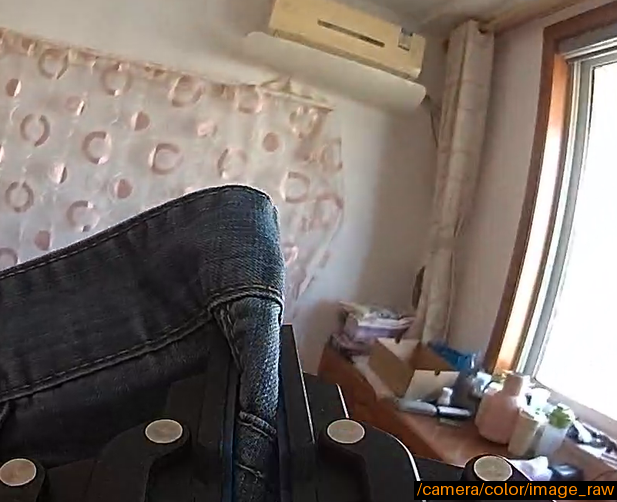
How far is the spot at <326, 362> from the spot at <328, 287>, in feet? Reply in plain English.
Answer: Measured point to point, the spot at <326, 362> and the spot at <328, 287> are 1.2 ft apart.
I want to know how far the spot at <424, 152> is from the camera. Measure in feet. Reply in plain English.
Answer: The spot at <424, 152> sits 8.4 ft from the camera.
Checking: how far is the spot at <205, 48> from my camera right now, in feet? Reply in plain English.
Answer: Looking through the camera, the spot at <205, 48> is about 7.2 ft away.
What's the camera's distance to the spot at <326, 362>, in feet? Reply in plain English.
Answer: The depth of the spot at <326, 362> is 8.0 ft.
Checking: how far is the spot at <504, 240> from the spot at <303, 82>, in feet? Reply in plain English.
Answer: Measured in 3D, the distance from the spot at <504, 240> to the spot at <303, 82> is 4.1 ft.
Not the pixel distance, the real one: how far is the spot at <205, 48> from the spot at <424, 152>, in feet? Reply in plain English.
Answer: Measured in 3D, the distance from the spot at <205, 48> to the spot at <424, 152> is 4.1 ft.
